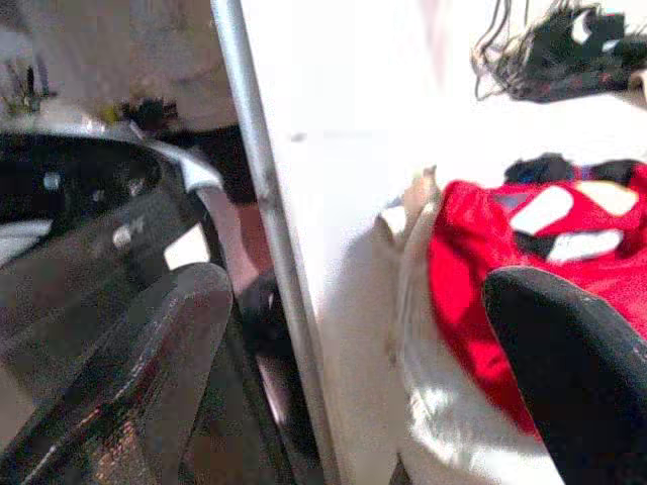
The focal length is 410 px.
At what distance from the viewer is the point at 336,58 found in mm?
420

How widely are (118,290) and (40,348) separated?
0.249ft

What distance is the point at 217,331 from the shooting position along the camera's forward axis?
0.096 metres

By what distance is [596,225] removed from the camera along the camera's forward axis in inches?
12.97

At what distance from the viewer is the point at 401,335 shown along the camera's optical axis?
0.368 meters

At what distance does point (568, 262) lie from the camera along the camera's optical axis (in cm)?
32.9

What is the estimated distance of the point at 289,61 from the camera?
0.439 metres

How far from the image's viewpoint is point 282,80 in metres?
0.449

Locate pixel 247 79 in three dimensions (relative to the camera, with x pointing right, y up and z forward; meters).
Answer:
(-0.092, 0.194, 0.458)

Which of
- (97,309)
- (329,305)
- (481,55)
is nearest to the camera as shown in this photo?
(97,309)

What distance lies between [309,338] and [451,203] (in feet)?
1.211

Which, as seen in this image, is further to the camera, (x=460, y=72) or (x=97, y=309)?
(x=460, y=72)

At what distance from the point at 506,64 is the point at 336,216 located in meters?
0.546

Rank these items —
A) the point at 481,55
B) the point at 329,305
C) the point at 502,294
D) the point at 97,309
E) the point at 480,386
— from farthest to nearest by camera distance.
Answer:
the point at 481,55 → the point at 329,305 → the point at 97,309 → the point at 480,386 → the point at 502,294

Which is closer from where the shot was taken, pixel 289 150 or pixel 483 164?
pixel 483 164

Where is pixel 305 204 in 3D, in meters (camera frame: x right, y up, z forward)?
(-0.028, 0.057, 0.514)

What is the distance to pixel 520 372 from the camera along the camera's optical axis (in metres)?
0.091

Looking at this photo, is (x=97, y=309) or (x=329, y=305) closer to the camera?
(x=97, y=309)

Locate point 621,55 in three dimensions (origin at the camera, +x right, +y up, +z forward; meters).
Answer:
(0.517, 0.346, 0.708)

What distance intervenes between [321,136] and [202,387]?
16.10 inches

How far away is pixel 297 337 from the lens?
638mm

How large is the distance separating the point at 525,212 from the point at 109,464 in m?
0.345
